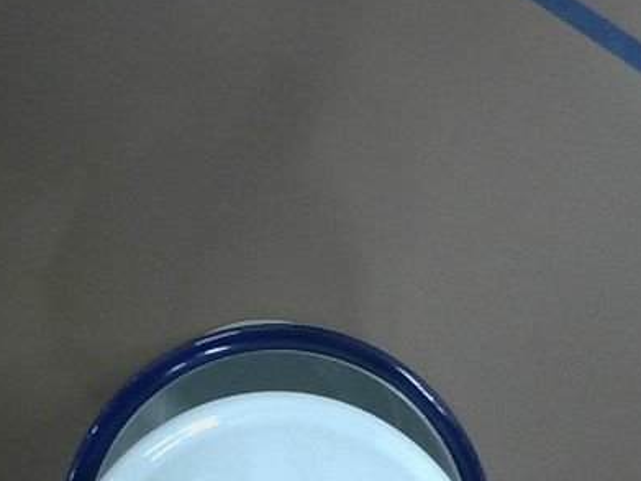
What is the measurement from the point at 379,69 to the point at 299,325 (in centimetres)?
10.2

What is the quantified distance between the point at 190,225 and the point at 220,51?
67 mm

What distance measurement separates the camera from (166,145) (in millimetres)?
285

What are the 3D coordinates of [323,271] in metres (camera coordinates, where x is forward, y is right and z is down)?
(0.291, 0.001, 0.012)

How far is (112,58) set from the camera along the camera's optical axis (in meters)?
0.28

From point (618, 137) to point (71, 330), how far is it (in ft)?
0.73

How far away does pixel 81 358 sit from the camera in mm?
280

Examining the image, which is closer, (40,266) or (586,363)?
(40,266)

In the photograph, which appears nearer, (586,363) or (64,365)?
(64,365)

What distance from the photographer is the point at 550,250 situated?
0.985 feet

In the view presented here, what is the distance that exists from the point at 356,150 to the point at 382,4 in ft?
0.19

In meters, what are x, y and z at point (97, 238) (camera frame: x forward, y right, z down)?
(0.282, -0.084, -0.001)

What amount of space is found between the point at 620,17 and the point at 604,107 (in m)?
0.04

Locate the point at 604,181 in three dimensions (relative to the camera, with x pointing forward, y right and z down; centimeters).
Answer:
(30.3, 10.8, -2.2)

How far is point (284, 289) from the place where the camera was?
289 mm

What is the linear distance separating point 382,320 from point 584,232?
8.4cm

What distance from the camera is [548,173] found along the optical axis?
301mm

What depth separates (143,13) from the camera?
28.5 centimetres

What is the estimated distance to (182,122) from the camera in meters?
0.29

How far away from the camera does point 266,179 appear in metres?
0.29

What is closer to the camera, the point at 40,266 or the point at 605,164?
the point at 40,266
